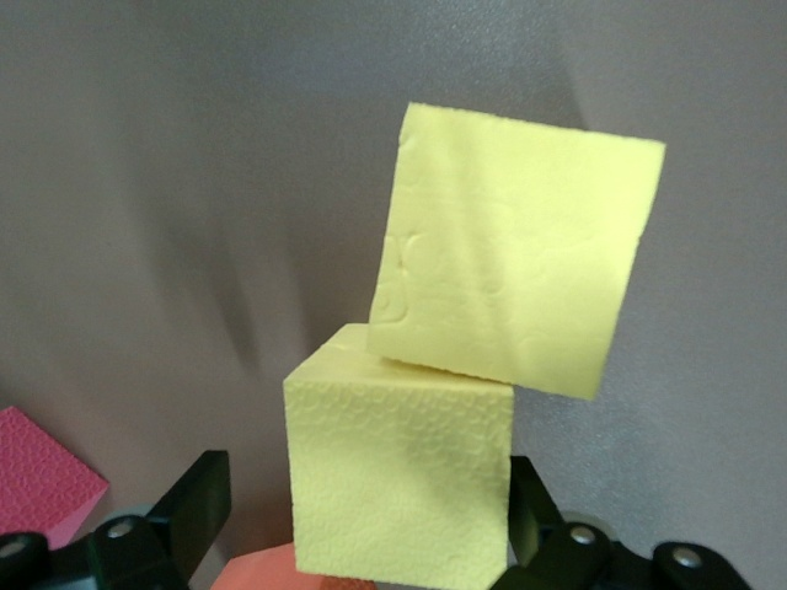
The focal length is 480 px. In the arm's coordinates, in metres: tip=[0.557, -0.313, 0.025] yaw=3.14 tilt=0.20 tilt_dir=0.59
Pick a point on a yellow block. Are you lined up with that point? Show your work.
Yellow block: pixel (400, 478)
Going straight down, the gripper lands at: (367, 480)
Error right in the picture ≈ 0.017 m
Error up in the picture ≈ 0.022 m
Picture right, in the arm's axes = (cos(yaw), sin(yaw)) = (cos(3.14), sin(3.14)) = (-1.000, 0.002)
Picture up, in the arm's axes = (-sin(yaw), cos(yaw)) = (-0.002, -1.000)
Move = error right · picture right + error up · picture up = 0.017 · (-1.000, 0.002) + 0.022 · (-0.002, -1.000) = (-0.017, -0.022) m
Target = tip + move = (0.557, -0.313) + (-0.017, -0.022) = (0.540, -0.335) m
Length of the move = √((-0.017)² + (-0.022)²) = 0.028 m
Lined up (within 0.02 m)? 0.028 ≥ 0.02, so no
